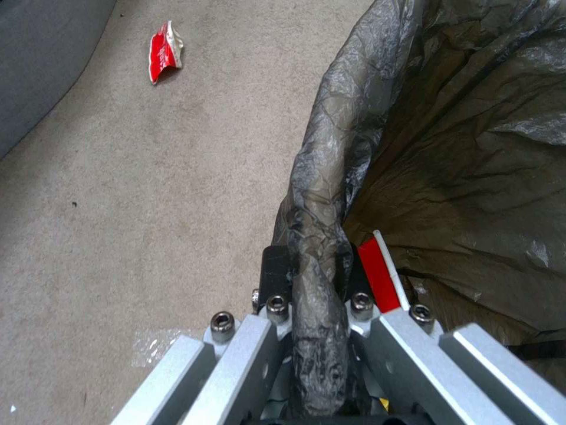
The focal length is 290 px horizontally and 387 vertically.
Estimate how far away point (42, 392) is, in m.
0.410
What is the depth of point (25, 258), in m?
0.505
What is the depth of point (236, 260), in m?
0.504
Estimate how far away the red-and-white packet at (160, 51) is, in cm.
74.8
